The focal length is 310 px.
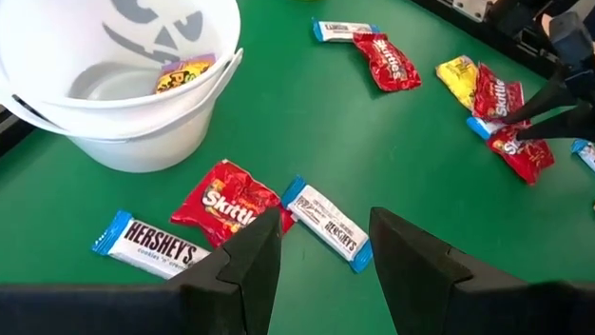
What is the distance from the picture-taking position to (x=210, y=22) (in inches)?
9.08

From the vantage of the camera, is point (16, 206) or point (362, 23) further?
point (362, 23)

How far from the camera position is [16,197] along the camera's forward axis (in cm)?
22.7

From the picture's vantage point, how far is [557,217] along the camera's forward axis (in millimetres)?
345

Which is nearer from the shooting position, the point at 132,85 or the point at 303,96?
the point at 132,85

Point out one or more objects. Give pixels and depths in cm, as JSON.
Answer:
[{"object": "white bucket", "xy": [120, 82], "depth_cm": 28.2}, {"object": "yellow packet", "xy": [182, 73], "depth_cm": 26.1}]

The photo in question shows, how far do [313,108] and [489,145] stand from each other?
0.222m

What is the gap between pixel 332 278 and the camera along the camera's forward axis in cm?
25.5

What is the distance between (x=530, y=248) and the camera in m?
0.318

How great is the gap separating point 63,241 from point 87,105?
0.130 meters

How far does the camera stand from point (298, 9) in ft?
1.284

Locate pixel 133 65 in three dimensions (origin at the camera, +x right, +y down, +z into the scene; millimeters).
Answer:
(-152, -95, 287)

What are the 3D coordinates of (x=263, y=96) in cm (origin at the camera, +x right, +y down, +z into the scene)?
(-3.5, -7.3, 32.0)

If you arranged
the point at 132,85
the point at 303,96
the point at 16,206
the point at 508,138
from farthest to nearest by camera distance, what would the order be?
the point at 508,138 > the point at 303,96 > the point at 132,85 > the point at 16,206

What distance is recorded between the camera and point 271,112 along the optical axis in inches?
12.34

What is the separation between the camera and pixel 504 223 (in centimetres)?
32.4

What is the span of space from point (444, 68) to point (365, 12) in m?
0.132

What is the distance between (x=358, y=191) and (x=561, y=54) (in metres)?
0.232
